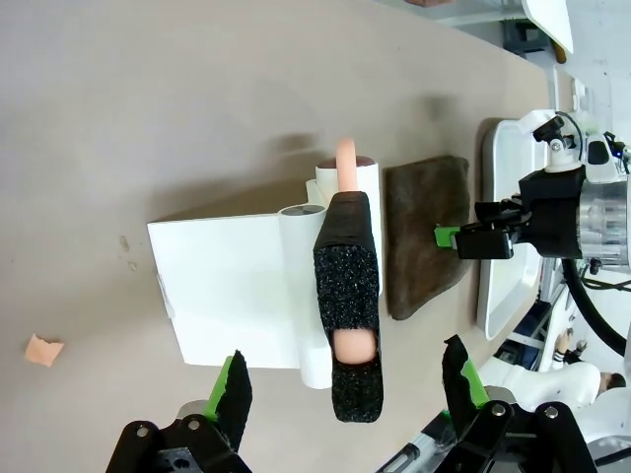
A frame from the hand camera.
Depth to the surface at [246, 154], please. Measure in centimetres. No need to be exact. Return JSON. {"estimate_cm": 24}
Estimate how far the black foam handle at [347, 296] lies from the surface at [456, 222] in the physical scene. Measure in centimetres. No need to be exact. Return JSON. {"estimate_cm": 33}
Next, the distance between the surface at [93, 371] and the surface at [575, 76]. Measure in centimetres. No need to be exact. Return JSON. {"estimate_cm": 368}
Camera distance of the black foam handle at [347, 296]? Measure in centimetres. No need to be exact. Return JSON. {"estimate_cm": 12}
How long would a straight line from the surface at [244, 162] to the surface at [472, 214] be? Measure in centimetres. No need to be exact. Return JSON. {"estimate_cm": 35}
Range to the surface at [93, 371]? Measure in centimetres. No need to be exact. Return JSON. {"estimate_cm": 19}
